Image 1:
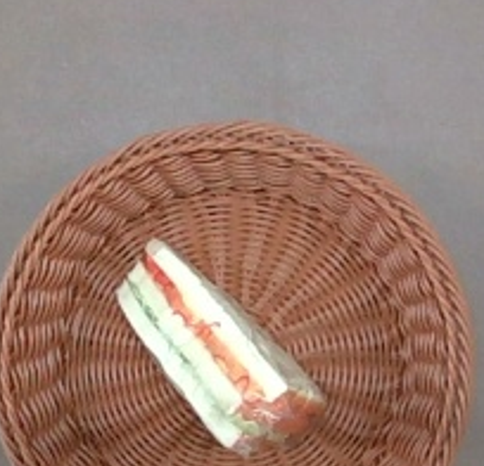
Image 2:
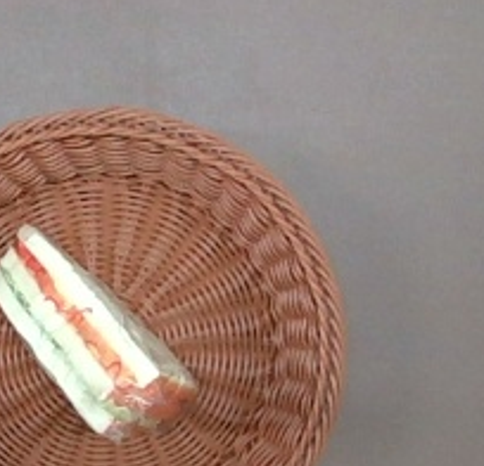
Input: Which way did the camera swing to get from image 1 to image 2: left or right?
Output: right
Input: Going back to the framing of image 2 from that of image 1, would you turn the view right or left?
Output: right
